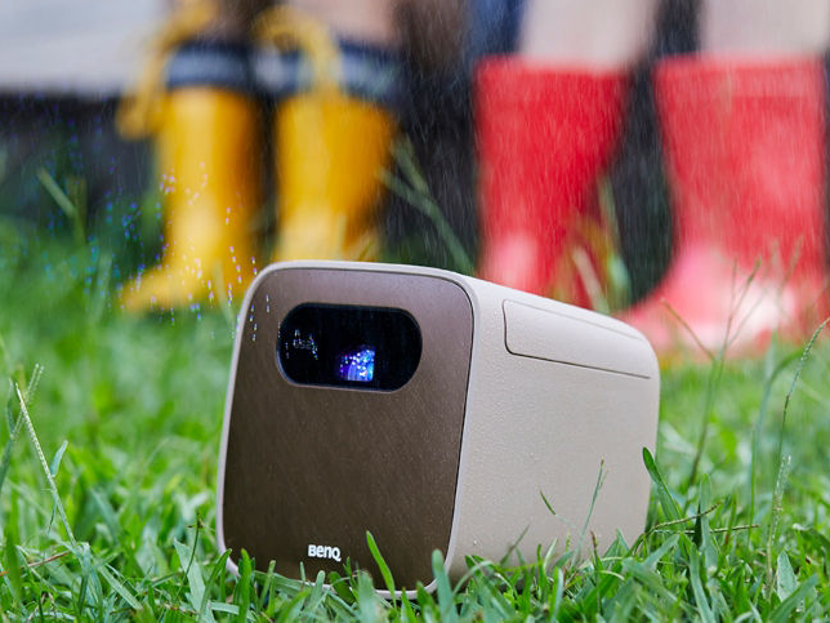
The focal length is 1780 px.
Prompt: Quick check: how far is the red rain boot seen at (x=743, y=205) from the dark brown front panel seen at (x=347, y=435)?
Response: 833 mm

Prompt: If you measured the red rain boot seen at (x=743, y=205) with a tape, what would you get along its longest side?
Response: 253 mm

Prompt: Could you tell me whether the portable projector seen at (x=425, y=425) would fit into a gap 250 mm wide?
Response: yes

